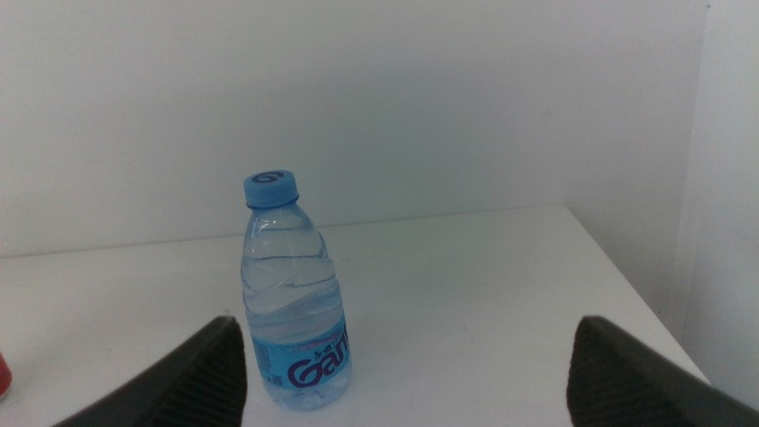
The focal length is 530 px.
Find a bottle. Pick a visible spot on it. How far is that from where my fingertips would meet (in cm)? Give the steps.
Where the fingertips would meet: at (404, 360), depth: about 11.9 cm
Bottle: at (291, 286), depth: about 34.3 cm
Ahead = object depth - fingertip depth = 34.3 - 11.9 = 22.4 cm
Right of the fingertips: about -5.9 cm
Down from the fingertips: about 1.3 cm
Distance = sqrt(ahead^2 + right^2 + down^2) = sqrt(22.4^2 + (-5.9)^2 + 1.3^2) = 23.2 cm
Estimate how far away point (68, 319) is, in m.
0.522
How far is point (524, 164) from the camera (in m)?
0.636
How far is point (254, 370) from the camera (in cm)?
42.0
